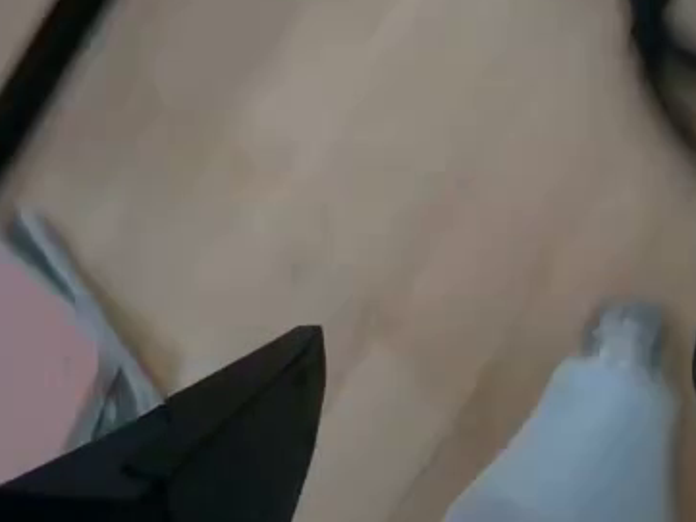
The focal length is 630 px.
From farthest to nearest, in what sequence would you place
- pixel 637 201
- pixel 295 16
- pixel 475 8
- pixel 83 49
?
pixel 83 49 → pixel 295 16 → pixel 475 8 → pixel 637 201

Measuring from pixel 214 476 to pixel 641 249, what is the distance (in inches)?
5.29

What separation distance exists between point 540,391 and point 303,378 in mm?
95

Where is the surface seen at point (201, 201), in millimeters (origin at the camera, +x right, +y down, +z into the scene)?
(-58, -24, 266)

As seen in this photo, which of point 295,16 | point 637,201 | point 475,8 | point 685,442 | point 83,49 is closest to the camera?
point 685,442

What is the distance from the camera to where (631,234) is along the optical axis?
0.17m

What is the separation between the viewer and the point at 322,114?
0.24 m

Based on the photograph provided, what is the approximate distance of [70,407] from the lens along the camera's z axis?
0.27 metres

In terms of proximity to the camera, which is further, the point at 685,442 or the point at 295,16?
the point at 295,16

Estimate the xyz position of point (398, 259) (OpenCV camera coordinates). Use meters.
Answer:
(0.017, -0.001, 0.207)

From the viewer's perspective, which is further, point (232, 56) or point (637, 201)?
point (232, 56)

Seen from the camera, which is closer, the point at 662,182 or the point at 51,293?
the point at 662,182

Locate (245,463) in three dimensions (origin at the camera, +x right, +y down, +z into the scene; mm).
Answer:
(-12, 25, 80)

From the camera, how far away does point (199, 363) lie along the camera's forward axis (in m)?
0.24

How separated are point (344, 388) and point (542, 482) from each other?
2.80 inches

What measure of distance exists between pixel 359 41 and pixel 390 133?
0.04 meters

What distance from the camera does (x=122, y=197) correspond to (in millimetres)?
296

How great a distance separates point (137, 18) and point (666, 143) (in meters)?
0.27

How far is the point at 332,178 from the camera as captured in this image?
0.756ft

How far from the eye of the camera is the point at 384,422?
0.638ft

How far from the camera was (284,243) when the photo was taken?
23.5cm

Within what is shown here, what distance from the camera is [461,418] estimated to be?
0.18 metres

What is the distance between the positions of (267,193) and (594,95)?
126 mm
